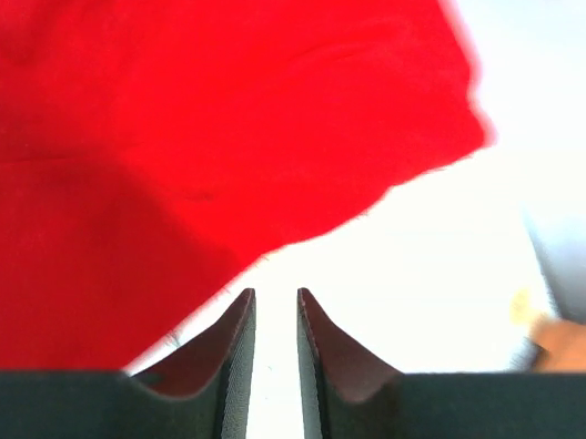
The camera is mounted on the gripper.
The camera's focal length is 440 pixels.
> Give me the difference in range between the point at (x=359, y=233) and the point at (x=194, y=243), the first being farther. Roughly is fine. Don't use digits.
forty-nine millimetres
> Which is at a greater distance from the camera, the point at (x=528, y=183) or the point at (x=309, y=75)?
the point at (x=528, y=183)
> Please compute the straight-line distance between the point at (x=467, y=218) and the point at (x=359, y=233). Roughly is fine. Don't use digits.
eighty-seven millimetres
